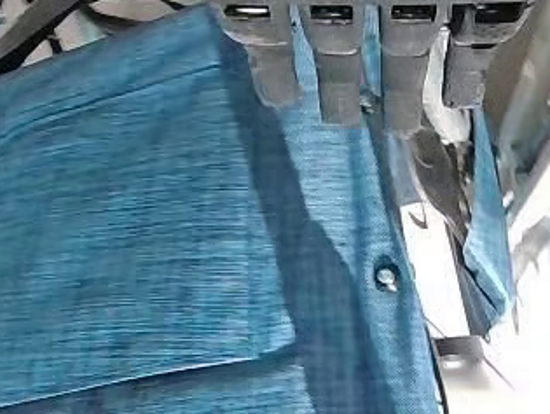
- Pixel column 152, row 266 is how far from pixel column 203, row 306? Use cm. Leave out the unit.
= 5.2
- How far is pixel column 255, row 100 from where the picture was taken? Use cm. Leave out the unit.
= 41.2
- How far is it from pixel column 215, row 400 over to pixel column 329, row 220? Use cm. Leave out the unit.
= 12.1
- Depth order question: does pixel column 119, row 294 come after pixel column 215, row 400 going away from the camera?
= yes
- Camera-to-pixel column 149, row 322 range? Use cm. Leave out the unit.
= 34.7
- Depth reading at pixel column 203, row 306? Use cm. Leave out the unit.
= 33.8
